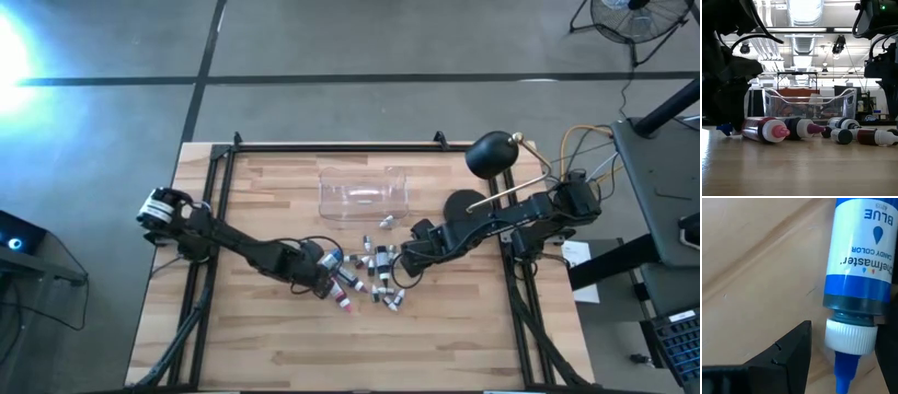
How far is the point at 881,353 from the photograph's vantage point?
3.46 inches

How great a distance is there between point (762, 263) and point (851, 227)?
56 millimetres

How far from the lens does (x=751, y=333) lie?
0.369 ft

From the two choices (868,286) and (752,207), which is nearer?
(868,286)

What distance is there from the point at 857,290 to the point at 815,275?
37 millimetres

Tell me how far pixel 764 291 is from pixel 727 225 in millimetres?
43

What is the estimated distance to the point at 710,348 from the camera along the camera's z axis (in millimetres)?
112

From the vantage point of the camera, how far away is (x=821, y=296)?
0.371ft

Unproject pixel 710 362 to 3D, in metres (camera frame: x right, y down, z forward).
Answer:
(-0.050, 0.038, 0.112)

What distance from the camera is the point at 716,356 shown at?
0.368 ft

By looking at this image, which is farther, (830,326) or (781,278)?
(781,278)

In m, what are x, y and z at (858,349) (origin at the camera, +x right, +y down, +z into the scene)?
(0.028, 0.026, 0.083)

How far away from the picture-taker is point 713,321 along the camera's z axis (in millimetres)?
112

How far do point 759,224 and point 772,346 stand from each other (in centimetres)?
7.4

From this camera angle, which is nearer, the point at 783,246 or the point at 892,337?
the point at 892,337

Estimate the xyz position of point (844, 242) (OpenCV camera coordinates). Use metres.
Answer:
(0.021, -0.025, 0.085)

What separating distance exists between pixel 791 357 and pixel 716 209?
97 millimetres

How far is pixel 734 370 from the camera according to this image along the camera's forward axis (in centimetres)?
3.6

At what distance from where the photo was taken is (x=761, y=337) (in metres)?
0.112

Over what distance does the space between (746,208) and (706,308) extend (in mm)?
63

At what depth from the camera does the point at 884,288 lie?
8.2 centimetres
